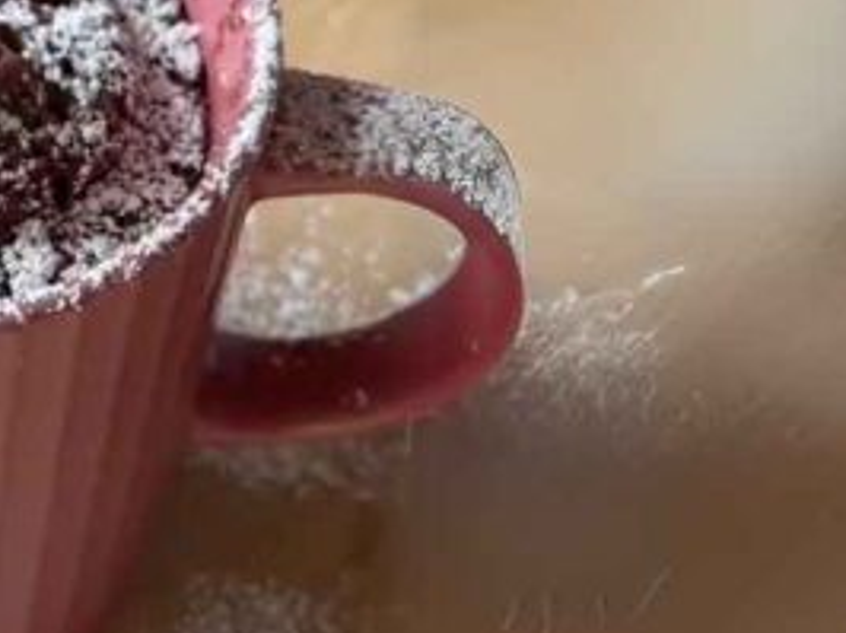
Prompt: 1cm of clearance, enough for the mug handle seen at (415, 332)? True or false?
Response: False

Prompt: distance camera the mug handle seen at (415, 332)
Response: The camera is 412mm from the mug handle seen at (415, 332).

